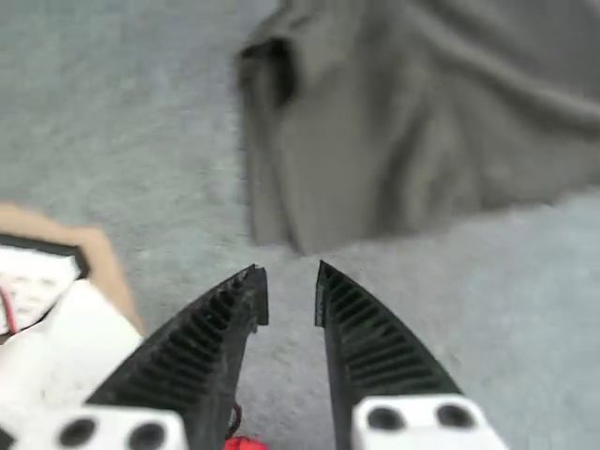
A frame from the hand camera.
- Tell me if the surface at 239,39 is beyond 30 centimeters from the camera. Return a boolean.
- false
